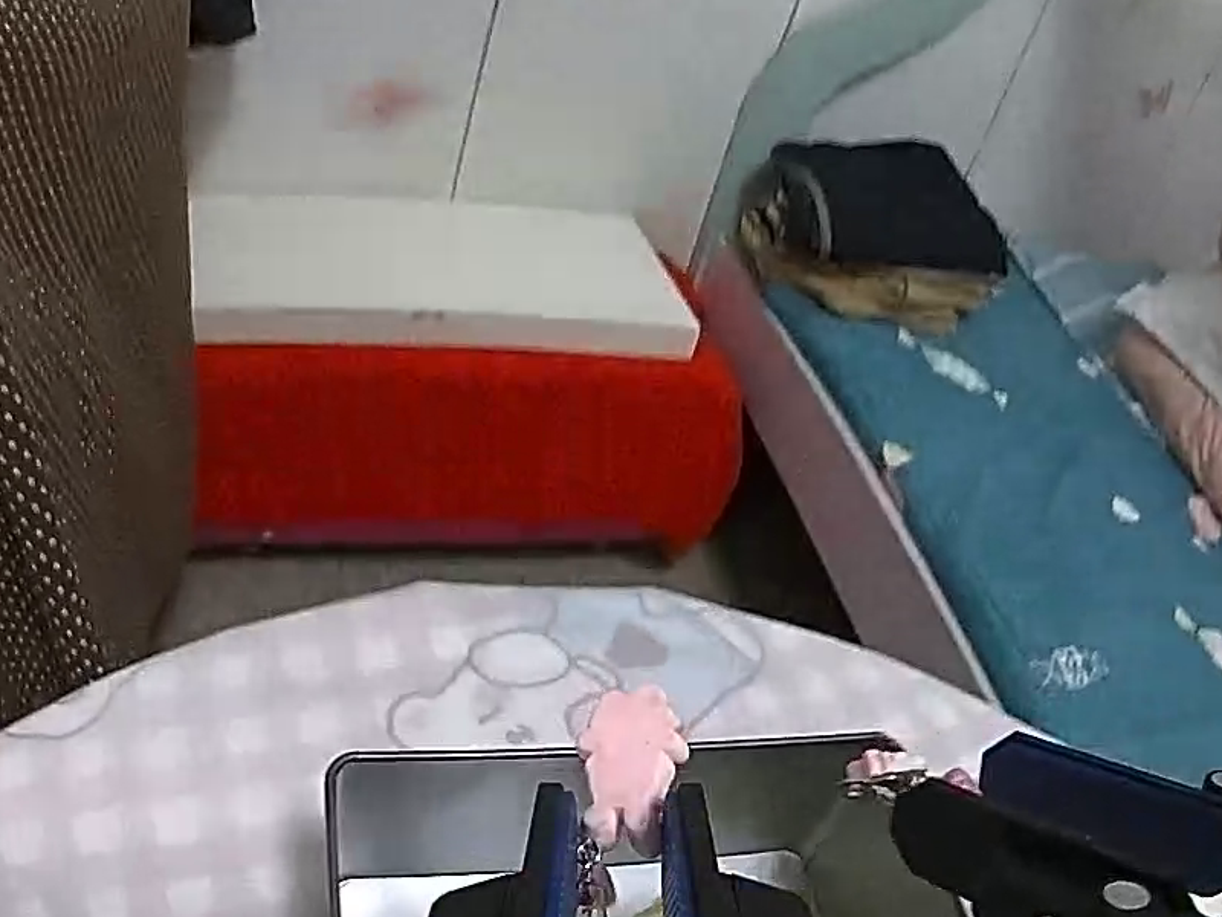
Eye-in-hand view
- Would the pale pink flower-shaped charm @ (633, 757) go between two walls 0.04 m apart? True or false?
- True.
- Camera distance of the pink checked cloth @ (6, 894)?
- About 20.7 cm.
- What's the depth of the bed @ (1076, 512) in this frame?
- About 99.1 cm.
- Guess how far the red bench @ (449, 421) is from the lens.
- About 106.4 cm.
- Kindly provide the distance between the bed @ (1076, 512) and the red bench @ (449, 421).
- About 73.4 cm.
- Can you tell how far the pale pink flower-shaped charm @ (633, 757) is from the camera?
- About 13.6 cm.
